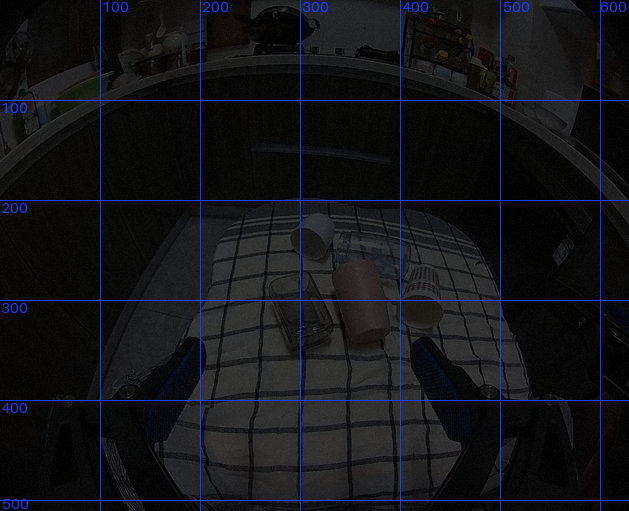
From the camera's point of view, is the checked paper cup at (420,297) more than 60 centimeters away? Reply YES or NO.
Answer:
NO
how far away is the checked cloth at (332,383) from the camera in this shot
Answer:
approx. 30.6 centimeters
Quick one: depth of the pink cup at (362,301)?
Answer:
approx. 33.6 centimeters
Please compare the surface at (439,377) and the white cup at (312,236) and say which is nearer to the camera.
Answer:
the surface at (439,377)
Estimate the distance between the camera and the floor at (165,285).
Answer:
approx. 97.7 centimeters
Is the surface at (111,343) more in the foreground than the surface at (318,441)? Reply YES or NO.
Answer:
NO
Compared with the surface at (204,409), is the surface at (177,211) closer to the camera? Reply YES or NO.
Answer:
NO
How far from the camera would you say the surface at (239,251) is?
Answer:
approx. 46.8 centimeters
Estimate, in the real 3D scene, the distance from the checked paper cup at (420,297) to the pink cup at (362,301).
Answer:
approx. 9.0 centimeters
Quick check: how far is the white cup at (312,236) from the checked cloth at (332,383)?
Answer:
approx. 24.0 centimeters
